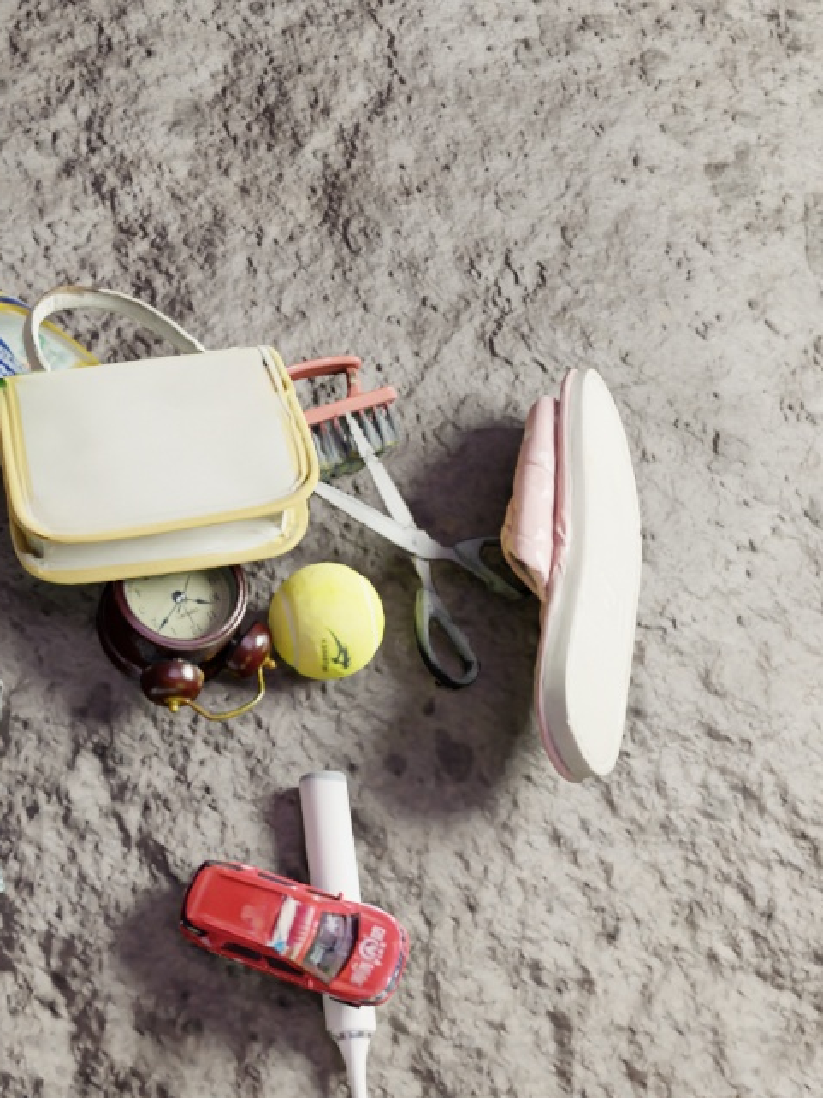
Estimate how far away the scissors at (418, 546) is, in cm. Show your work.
Opposite edges: (323, 424), (480, 669)
Physical size parallel to the image plane ≈ 17.0 cm
Apparent size = √((480 − 323)² + (669 − 424)²) = 291 px
Focal length ≈ 1570 px
Depth = focal length × physical size / apparent size = 1570 × 17.0 / 291 = 91.7 cm
